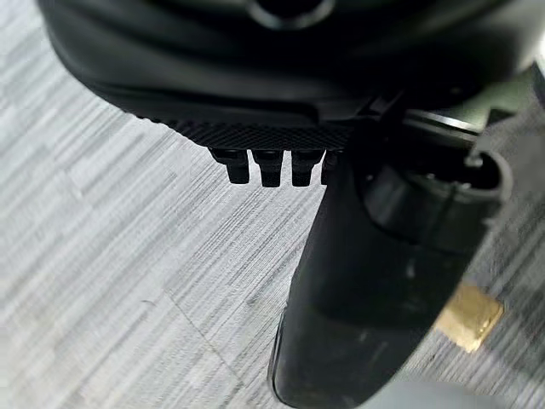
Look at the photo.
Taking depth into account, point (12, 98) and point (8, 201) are 0.504 meters apart.
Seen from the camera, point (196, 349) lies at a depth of 0.596 meters.
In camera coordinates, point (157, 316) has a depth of 0.638 meters.
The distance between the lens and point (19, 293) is 0.738 meters.
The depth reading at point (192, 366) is 0.588 meters.
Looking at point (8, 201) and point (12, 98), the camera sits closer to point (8, 201).
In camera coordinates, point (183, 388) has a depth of 0.578 meters.
